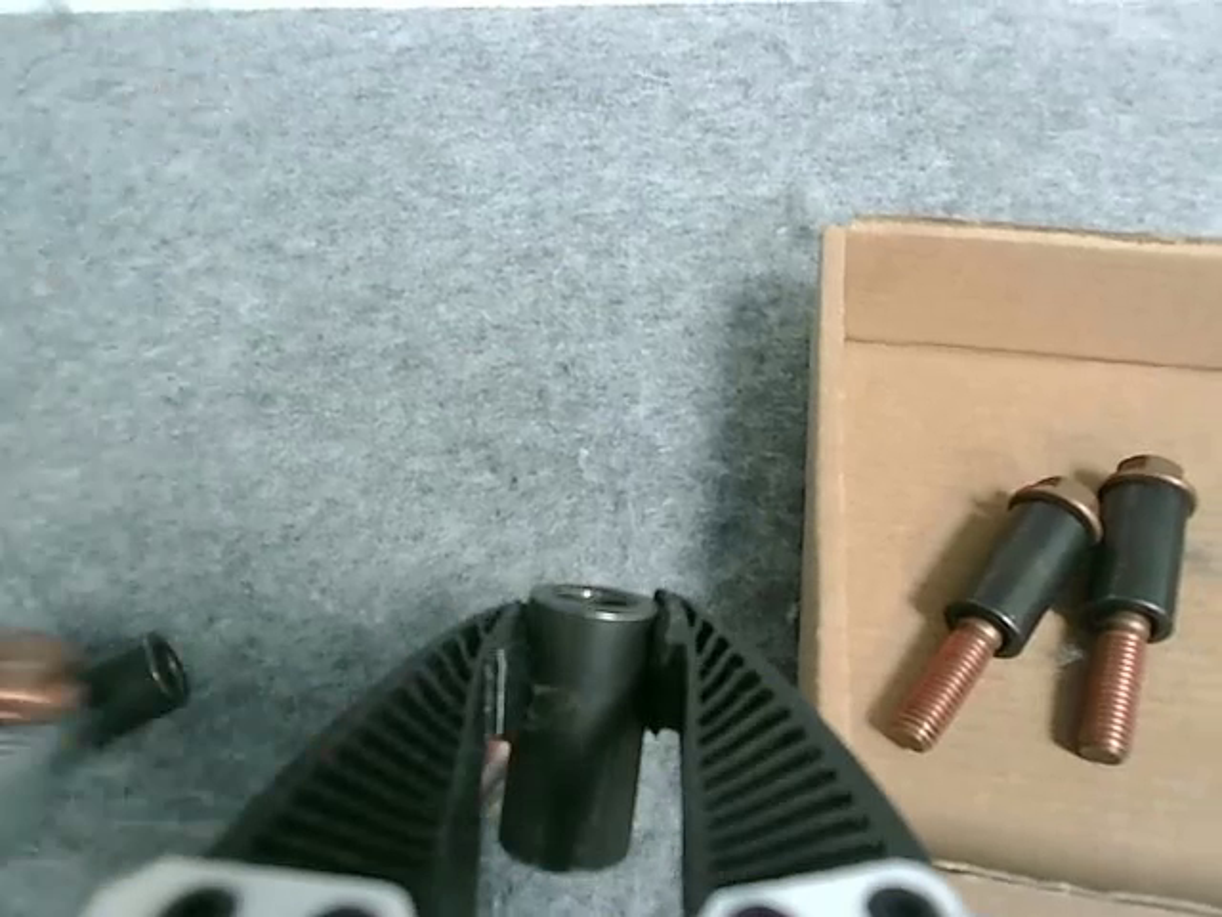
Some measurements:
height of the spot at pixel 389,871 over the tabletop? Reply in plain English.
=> Measured up from the tabletop, the spot at pixel 389,871 is at 0.095 meters.
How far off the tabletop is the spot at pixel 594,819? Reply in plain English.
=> Measured up from the tabletop, the spot at pixel 594,819 is at 0.055 meters.
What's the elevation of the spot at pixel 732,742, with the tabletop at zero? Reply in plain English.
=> Measured up from the tabletop, the spot at pixel 732,742 is at 0.084 meters.
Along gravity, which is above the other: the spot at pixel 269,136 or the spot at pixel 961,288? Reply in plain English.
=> Of the spot at pixel 269,136 and the spot at pixel 961,288, the spot at pixel 961,288 is higher.
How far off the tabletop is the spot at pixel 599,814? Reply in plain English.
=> The spot at pixel 599,814 is 0.055 meters above the tabletop.
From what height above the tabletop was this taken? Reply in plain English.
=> The camera is 0.180 meters above the tabletop.
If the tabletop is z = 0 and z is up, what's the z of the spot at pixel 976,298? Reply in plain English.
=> Measured up from the tabletop, the spot at pixel 976,298 is at 0.019 meters.
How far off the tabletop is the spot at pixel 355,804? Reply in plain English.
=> Measured up from the tabletop, the spot at pixel 355,804 is at 0.093 meters.
